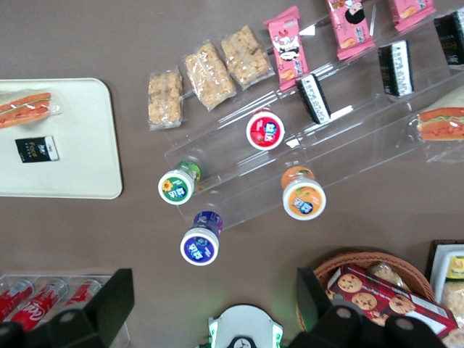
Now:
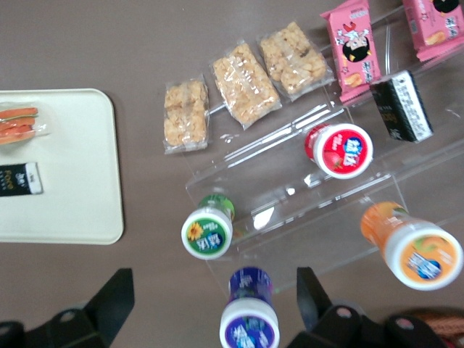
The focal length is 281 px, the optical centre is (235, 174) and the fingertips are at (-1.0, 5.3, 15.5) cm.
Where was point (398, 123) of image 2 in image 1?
[308, 110]
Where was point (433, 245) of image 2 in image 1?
[307, 192]
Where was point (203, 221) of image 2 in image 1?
[172, 178]
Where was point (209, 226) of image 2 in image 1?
[176, 182]
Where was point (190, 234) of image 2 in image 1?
[164, 188]
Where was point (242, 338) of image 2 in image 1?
[194, 251]
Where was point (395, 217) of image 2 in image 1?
[292, 176]
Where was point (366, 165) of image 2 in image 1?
[280, 141]
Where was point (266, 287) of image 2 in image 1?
[215, 223]
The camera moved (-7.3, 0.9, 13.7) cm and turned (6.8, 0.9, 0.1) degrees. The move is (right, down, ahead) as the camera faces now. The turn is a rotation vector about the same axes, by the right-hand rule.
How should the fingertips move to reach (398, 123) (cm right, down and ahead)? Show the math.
In image 1: (308, 110)
Lens distortion: small
Corrected for the turn = (308, 110) rotated by (-6.8, -0.9, -0.1) degrees = (302, 144)
Disparity in x = 302 - 398 = -96 px
Pixels from centre = 302 - 235 = 67 px
Depth = (focal length * move right - pixels from centre * move ahead) / disparity = (281 * (-7.3) - 67 * 13.7) / (-96) = (-2051.3 - 917.9) / (-96) = -2969.2 / (-96) = 30.9 cm
Right of the camera ~ 18.2 cm
Down from the camera ~ -5.7 cm
From the fingertips = (right, down, depth) - fingertips = (18.2, -5.7, 30.9) - (-1.0, 5.3, 15.5) = (19.2, -11.0, 15.4) cm
Is that point where the fingertips would close? no
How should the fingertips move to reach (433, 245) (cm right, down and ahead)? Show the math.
In image 1: (307, 192)
Lens distortion: small
Corrected for the turn = (307, 192) rotated by (-6.8, -0.9, -0.1) degrees = (303, 226)
Disparity in x = 303 - 433 = -130 px
Pixels from centre = 303 - 235 = 68 px
Depth = (focal length * move right - pixels from centre * move ahead) / disparity = (281 * (-7.3) - 68 * 13.7) / (-130) = (-2051.3 - 931.6) / (-130) = -2982.9 / (-130) = 22.9 cm
Right of the camera ~ 16.5 cm
Down from the camera ~ 5.9 cm
From the fingertips = (right, down, depth) - fingertips = (16.5, 5.9, 22.9) - (-1.0, 5.3, 15.5) = (17.5, 0.6, 7.4) cm
Is that point where the fingertips would close? no
